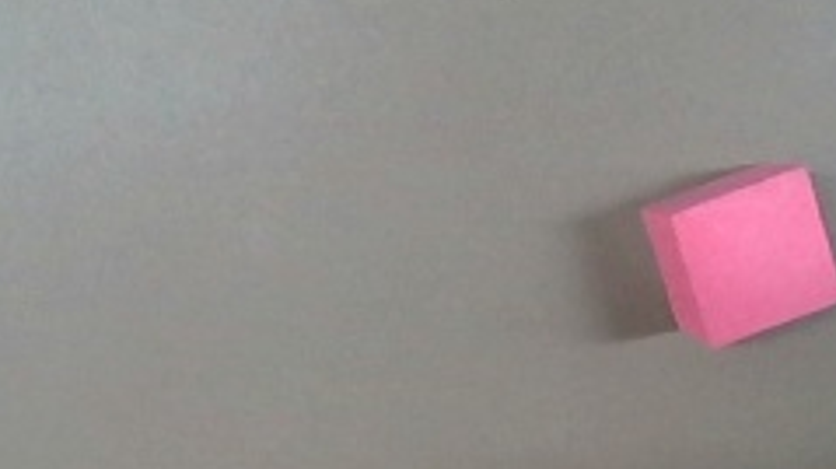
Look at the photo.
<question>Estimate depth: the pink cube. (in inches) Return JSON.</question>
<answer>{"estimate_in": 22.0}</answer>
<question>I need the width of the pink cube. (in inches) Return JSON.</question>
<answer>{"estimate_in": 2.7}</answer>
